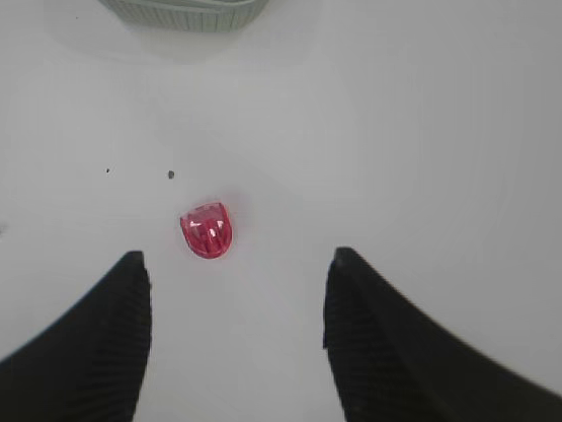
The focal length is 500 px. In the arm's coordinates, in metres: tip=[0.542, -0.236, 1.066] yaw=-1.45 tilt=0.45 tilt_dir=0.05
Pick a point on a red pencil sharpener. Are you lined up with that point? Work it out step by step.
Red pencil sharpener: at (209, 231)
Where the gripper would land: (217, 198)
Error right in the image ≈ -0.006 m
Error up in the image ≈ -0.024 m
Image right, in the arm's axes = (cos(yaw), sin(yaw)) = (cos(-1.45), sin(-1.45)) = (0.121, -0.993)
Image up, in the arm's axes = (-sin(yaw), cos(yaw)) = (0.993, 0.121)
Move = error right · image right + error up · image up = -0.006 · (0.121, -0.993) + (-0.024) · (0.993, 0.121) = (-0.025, 0.003) m
Target = tip + move = (0.542, -0.236) + (-0.025, 0.003) = (0.517, -0.233) m
Distance to move = √((-0.025)² + 0.003²) = 0.025 m
Lined up (within 0.02 m)? 0.025 ≥ 0.02, so no
